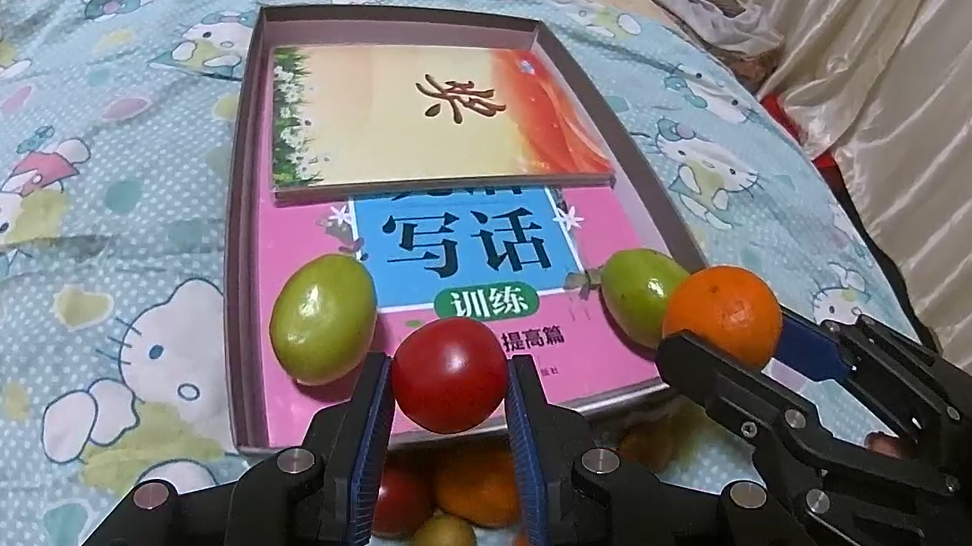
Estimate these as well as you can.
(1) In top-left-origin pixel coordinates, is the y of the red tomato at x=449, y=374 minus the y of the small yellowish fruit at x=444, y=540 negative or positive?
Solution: negative
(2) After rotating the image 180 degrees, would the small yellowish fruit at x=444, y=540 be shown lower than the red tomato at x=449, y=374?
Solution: no
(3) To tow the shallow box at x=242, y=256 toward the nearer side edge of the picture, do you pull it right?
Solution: no
